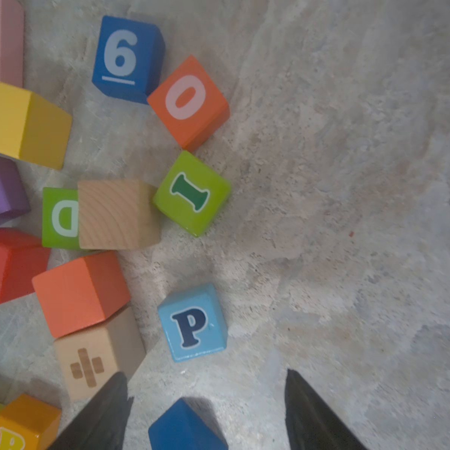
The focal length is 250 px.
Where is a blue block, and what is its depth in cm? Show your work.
Location: (132, 45)
Edges: (96, 54), (161, 65)
Span in the image = sqrt((161 - 96)**2 + (65 - 54)**2) = 66 px
Physical span ~ 3.1 cm
Depth = focal length * physical span / span in the image = 250 * 3.1 / 66 = 11.7 cm
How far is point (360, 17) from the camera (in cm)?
11.7
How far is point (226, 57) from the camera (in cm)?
12.8
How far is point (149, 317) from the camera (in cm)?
14.3
